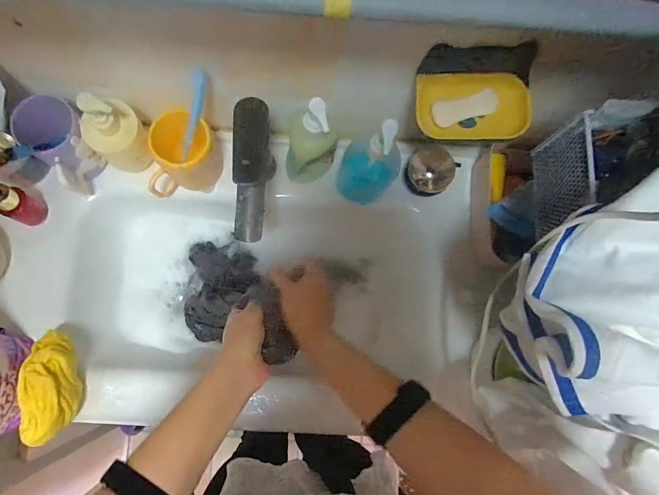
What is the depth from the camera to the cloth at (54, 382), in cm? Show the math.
Opposite edges: (46, 332), (52, 438)
True size across the view ~ 15.2 cm
Size in pixels = sqrt((52 - 46)**2 + (438 - 332)**2) = 106 px
Focal length ~ 360 px
Distance = focal length * true size / size in pixels = 360 * 15.2 / 106 = 51.6 cm
